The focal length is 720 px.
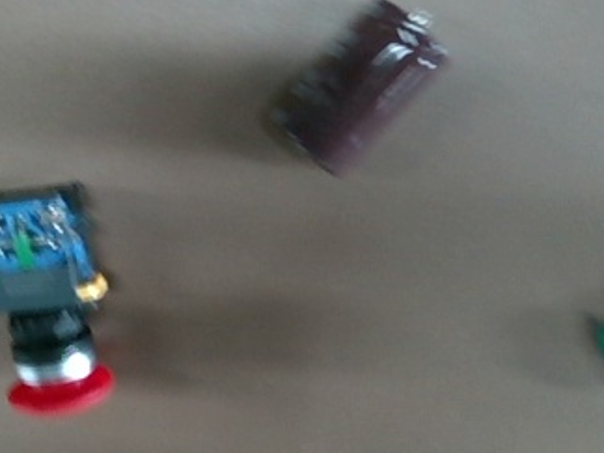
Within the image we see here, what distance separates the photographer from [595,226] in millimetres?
270

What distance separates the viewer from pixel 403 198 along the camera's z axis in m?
0.263

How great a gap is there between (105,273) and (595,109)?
181mm

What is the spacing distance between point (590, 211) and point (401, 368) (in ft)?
0.285

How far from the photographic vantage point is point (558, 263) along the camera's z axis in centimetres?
27.2

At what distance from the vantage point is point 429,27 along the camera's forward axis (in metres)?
0.248

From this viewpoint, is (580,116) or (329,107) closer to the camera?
(329,107)

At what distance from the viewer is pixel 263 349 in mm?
276

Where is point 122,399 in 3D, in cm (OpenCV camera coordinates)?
(-7.1, 6.9, 27.9)

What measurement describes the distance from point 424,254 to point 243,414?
0.093 meters

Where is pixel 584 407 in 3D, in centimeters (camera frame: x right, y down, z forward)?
(10.6, 6.9, 28.9)

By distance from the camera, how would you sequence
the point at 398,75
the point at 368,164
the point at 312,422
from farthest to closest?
the point at 312,422
the point at 368,164
the point at 398,75

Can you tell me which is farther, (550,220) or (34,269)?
(550,220)

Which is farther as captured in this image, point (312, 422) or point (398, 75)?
point (312, 422)

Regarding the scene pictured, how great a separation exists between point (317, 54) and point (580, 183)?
0.102 meters

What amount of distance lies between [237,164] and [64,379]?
3.85 inches

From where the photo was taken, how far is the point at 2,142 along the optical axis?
24.9 centimetres

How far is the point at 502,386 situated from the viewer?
0.285 metres

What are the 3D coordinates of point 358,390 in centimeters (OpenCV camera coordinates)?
(2.1, 6.3, 28.2)

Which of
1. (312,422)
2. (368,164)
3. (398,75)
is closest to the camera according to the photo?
(398,75)

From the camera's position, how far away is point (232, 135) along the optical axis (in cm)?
25.3

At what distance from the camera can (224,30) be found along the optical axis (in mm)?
244

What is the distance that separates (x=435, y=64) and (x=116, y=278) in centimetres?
13.5
